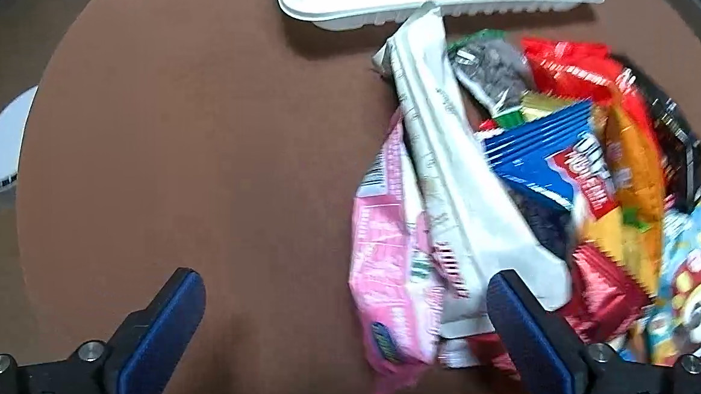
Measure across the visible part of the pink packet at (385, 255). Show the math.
Physical size ≈ 3.2 cm
Endpoints: (350, 264), (428, 245)
Size in the image = sqrt((428 - 350)^2 + (264 - 245)^2) = 80 px
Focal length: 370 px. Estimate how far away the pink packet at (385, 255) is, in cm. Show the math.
Depth = focal length * physical size / size in the image = 370 * 3.2 / 80 = 14.8 cm
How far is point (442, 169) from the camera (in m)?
0.147
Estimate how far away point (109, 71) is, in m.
0.253
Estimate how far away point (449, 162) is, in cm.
14.8
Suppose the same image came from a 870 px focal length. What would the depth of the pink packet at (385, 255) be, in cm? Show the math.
Depth = focal length * physical size / size in the image = 870 * 3.2 / 80 = 34.8 cm
